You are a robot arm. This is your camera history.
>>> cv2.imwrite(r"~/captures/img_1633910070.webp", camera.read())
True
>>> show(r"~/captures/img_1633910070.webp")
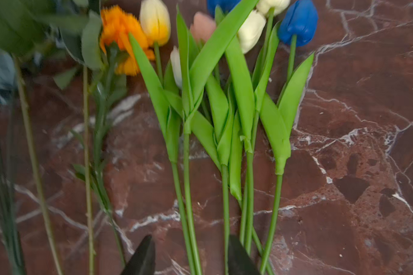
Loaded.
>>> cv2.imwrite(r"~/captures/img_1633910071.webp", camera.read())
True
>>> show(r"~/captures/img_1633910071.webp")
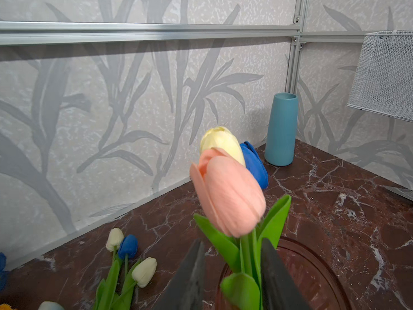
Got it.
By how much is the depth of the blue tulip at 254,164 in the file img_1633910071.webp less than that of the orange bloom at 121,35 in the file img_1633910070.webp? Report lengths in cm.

2.6

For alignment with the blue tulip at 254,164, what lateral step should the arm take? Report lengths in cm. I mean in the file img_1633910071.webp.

2.1 right

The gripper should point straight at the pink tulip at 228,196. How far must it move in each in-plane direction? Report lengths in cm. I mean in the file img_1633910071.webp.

0.1 left, 2.3 up

